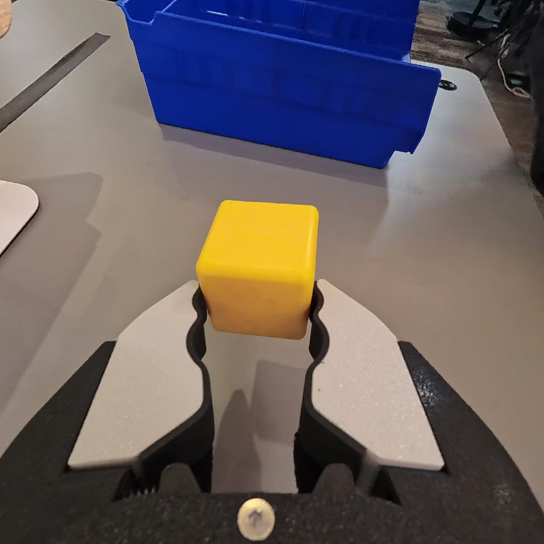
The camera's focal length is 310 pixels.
Prompt: Checking: how far is the blue bin seen at (283, 99) from my camera right now?
a. 12.5 inches
b. 6.8 inches
Response: a

Prompt: Is distance camera to the spot at (16, 368) smaller than 3 inches?
a. No
b. Yes
Response: a

Prompt: how far is the yellow cube seen at (257, 273) from the blue bin seen at (283, 99) in real life
a. 19.0 inches
b. 10.6 inches
Response: b

Prompt: How far off is the spot at (323, 109) from the grey table seen at (449, 296)?
a. 12.0 inches
b. 8.3 inches
Response: b

Prompt: The spot at (6, 3) and the yellow cube seen at (257, 273): which is further from the camera?
a. the spot at (6, 3)
b. the yellow cube seen at (257, 273)
Response: a

